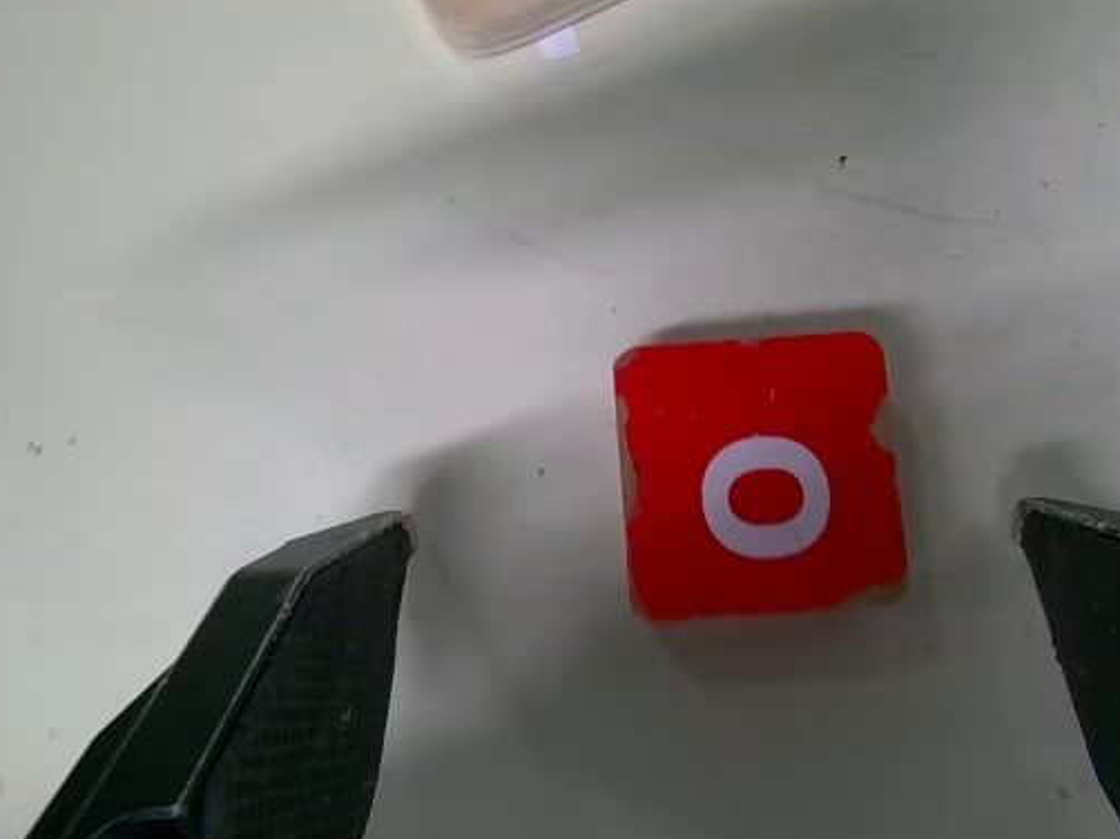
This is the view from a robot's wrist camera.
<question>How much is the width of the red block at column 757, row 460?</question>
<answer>I'd say 3.1 cm.</answer>
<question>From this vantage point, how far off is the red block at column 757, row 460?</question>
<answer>10.2 cm from the camera.</answer>
